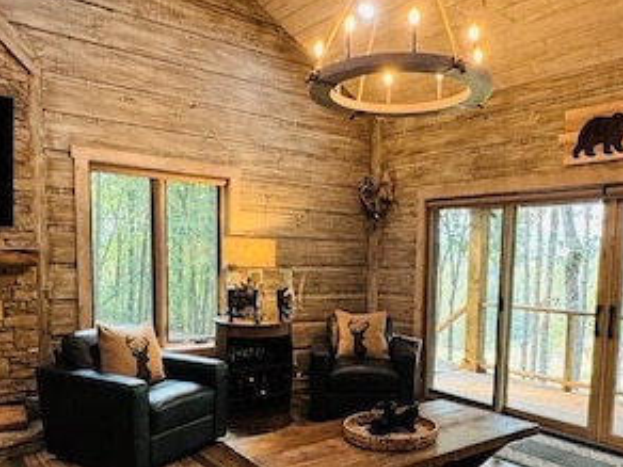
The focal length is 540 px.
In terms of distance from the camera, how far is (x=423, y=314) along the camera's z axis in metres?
5.24

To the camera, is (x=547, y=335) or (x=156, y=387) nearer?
(x=156, y=387)

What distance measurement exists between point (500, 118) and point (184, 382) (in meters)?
3.31

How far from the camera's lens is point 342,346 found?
475 centimetres

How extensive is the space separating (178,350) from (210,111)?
2071 mm

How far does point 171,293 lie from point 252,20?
255cm

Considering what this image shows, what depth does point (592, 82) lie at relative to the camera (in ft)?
13.2

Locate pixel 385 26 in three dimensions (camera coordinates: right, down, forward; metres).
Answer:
(0.63, -1.63, 4.66)

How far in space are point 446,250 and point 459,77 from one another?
129 inches

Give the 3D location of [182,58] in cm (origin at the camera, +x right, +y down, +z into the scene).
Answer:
(-103, -139, 485)

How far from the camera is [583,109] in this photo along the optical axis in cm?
402

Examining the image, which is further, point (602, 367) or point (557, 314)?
point (557, 314)

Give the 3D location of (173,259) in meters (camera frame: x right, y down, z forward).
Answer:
(-1.17, 0.26, 4.82)

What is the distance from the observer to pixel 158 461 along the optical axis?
3387mm

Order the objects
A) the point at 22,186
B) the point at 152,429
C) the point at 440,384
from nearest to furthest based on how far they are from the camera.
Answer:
the point at 152,429 → the point at 22,186 → the point at 440,384

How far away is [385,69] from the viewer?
222cm

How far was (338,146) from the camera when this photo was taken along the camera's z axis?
18.8 ft

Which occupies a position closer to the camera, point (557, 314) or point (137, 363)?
point (137, 363)

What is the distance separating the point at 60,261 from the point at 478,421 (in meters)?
3.22

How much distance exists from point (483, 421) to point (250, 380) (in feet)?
7.13

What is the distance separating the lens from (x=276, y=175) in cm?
531

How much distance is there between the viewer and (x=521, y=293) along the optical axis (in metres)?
4.76

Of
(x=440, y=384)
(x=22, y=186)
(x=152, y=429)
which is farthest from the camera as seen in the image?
(x=440, y=384)
